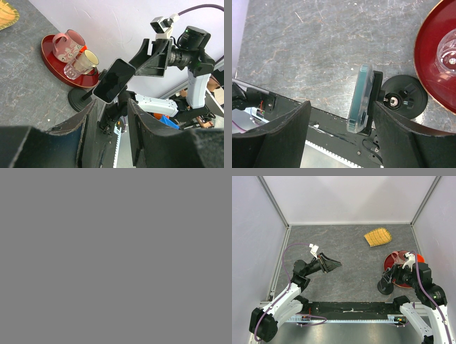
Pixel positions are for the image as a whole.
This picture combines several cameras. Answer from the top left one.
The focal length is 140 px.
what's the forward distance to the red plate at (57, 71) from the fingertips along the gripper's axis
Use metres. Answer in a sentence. The axial distance from the jaws to the red plate at (57, 71) is 0.30 m.
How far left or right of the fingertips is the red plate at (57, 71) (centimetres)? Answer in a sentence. The lateral shift required before the jaws line up with the red plate at (57, 71) is 22 cm to the left.
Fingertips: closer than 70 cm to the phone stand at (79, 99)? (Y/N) Y
